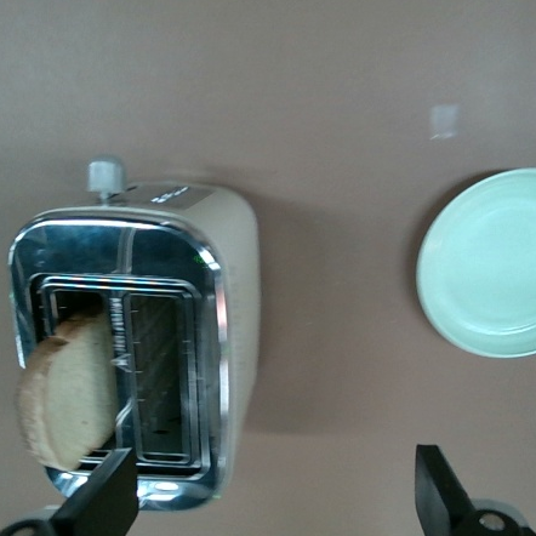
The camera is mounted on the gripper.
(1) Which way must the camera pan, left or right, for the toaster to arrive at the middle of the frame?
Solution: left
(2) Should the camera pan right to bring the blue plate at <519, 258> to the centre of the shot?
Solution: yes
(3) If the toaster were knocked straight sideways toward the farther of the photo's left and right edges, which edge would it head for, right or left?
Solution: right
